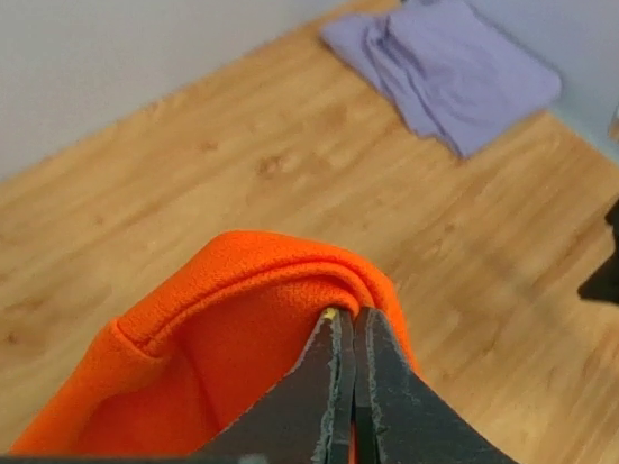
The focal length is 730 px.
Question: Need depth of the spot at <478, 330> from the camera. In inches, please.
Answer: Seen from the camera, the spot at <478, 330> lies at a depth of 29.0 in.

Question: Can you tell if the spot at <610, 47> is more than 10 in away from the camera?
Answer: yep

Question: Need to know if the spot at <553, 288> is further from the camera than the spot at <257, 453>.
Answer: yep

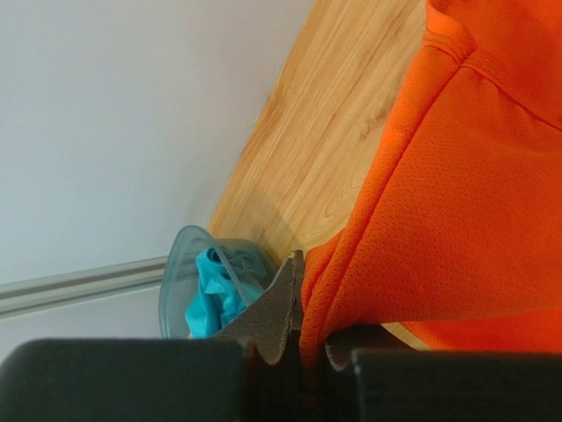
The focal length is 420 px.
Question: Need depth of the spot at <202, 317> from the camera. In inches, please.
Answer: Seen from the camera, the spot at <202, 317> lies at a depth of 18.0 in.

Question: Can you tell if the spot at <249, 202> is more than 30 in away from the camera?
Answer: nope

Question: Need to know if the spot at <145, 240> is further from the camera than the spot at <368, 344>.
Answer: yep

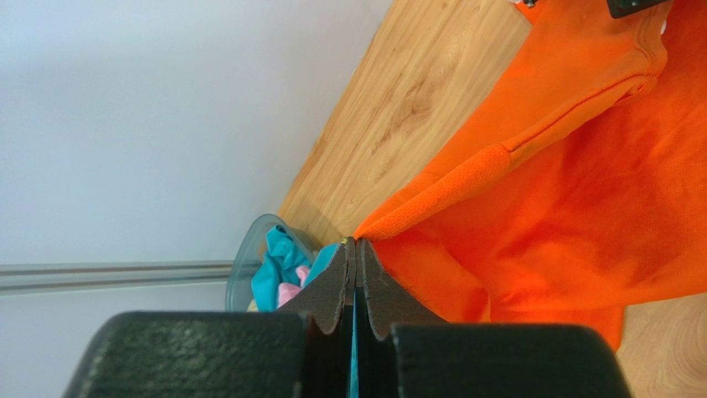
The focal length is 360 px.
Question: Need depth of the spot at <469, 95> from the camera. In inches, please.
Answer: Seen from the camera, the spot at <469, 95> lies at a depth of 17.2 in.

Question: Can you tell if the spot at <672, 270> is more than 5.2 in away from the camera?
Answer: yep

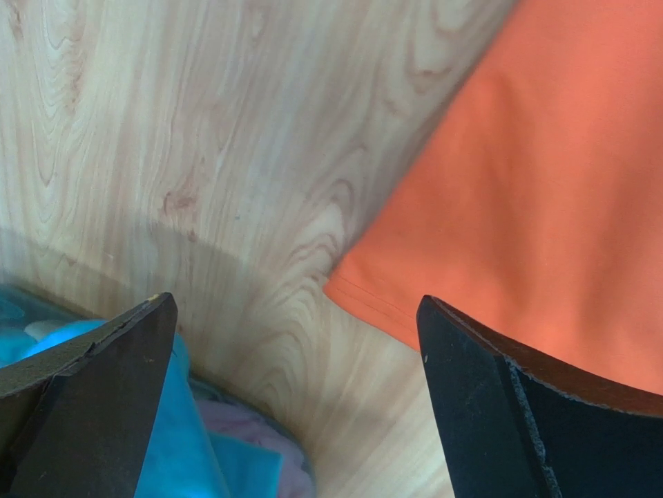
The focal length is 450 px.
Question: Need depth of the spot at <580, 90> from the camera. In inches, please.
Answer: Seen from the camera, the spot at <580, 90> lies at a depth of 6.3 in.

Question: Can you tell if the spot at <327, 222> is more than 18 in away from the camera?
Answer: nope

